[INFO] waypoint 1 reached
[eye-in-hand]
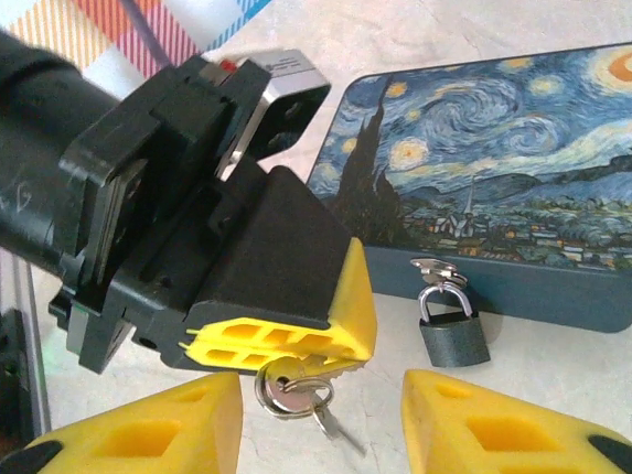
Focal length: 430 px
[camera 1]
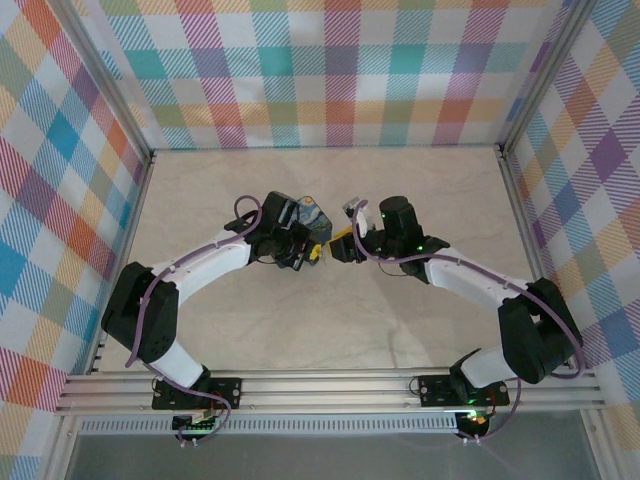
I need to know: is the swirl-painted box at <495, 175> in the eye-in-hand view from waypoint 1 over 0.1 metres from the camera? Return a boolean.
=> true
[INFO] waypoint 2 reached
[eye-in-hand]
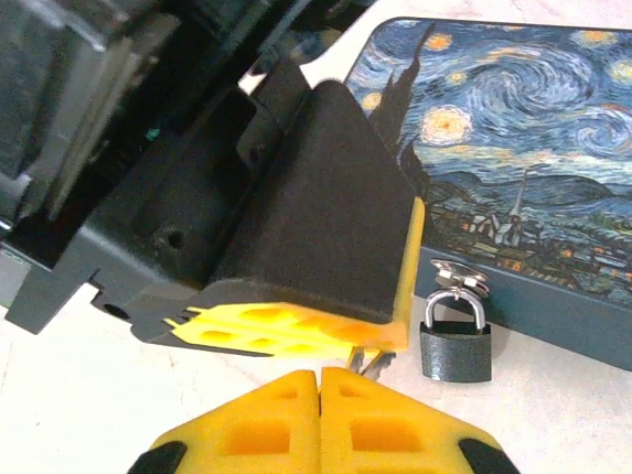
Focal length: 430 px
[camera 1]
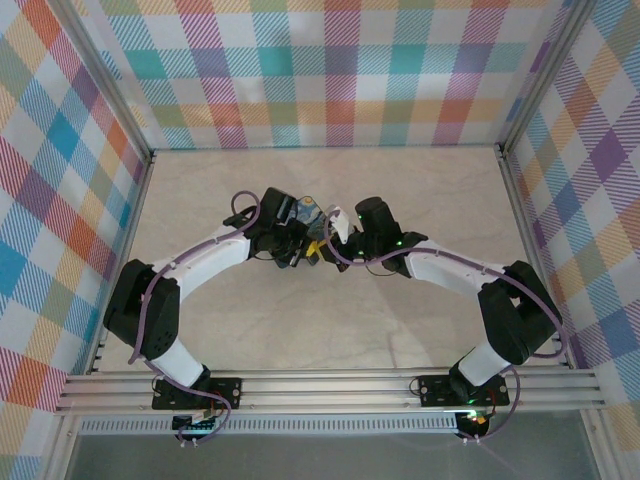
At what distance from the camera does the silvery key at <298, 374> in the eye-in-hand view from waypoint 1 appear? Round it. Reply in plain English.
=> That's 0.14 metres.
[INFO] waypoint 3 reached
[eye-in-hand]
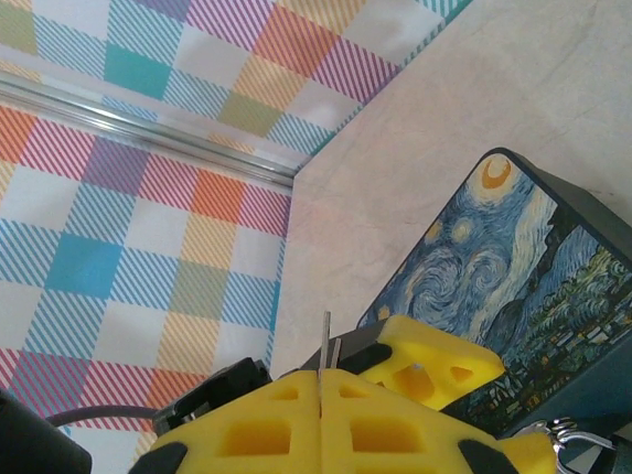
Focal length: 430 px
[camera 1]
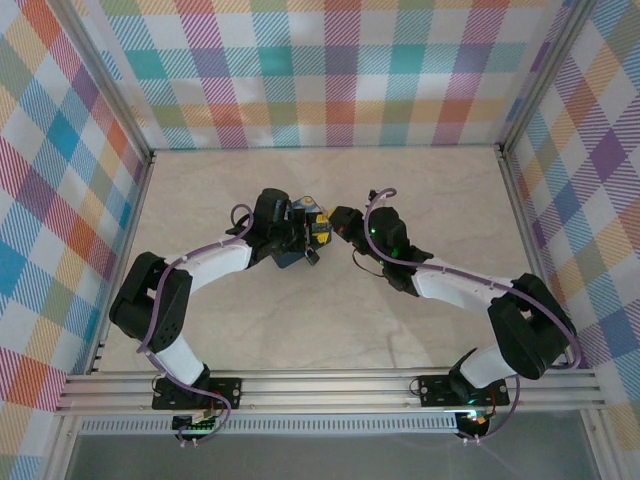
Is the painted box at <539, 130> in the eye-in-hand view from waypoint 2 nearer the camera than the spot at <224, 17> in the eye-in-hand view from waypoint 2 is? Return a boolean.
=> false
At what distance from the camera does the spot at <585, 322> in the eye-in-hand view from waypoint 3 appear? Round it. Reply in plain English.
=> 0.18 metres from the camera.
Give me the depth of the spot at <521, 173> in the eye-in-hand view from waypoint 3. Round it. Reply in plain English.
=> Maybe 0.23 metres.
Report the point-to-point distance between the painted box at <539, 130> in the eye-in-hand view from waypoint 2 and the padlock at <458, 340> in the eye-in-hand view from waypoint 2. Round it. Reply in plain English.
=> roughly 0.10 metres
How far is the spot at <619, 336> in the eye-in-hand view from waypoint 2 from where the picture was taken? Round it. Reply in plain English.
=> Around 0.16 metres.
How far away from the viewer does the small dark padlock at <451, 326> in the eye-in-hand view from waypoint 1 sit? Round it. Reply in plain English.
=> The depth is 0.23 metres.
